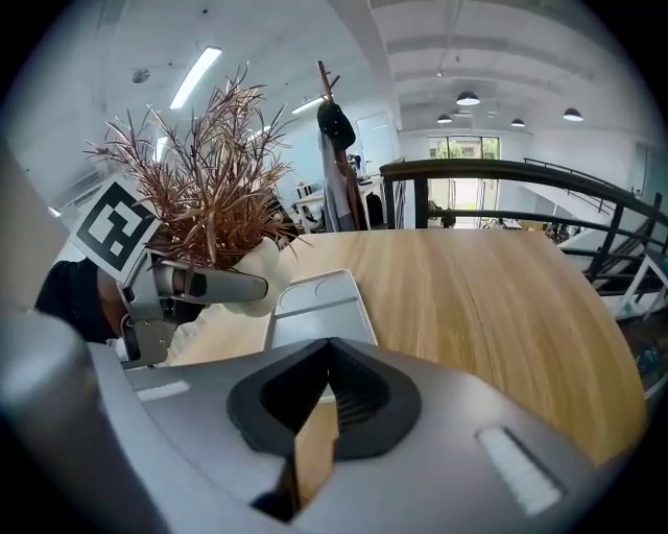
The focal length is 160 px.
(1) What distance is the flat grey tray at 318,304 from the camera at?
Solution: 14.9 inches.
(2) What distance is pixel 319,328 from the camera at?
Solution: 12.7 inches.
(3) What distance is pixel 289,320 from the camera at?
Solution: 13.9 inches.
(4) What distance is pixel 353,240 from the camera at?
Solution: 25.6 inches.
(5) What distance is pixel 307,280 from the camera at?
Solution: 18.3 inches.
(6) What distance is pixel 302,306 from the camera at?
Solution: 15.1 inches.
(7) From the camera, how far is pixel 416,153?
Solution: 181.7 inches.
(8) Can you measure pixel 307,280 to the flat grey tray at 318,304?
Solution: 4.3 inches.
